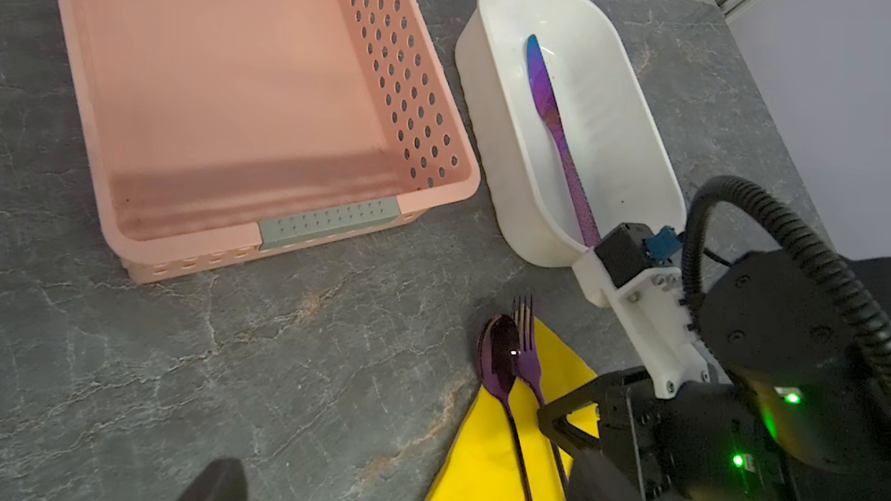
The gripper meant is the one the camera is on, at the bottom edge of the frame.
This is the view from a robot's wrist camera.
- quick check: the basket located at (276, 126) left or right of the tool tip
- Left.
- how much left or right till im lined up with the purple spoon located at (501, 333)
I need it in cm.
- Right: 7.6 cm.
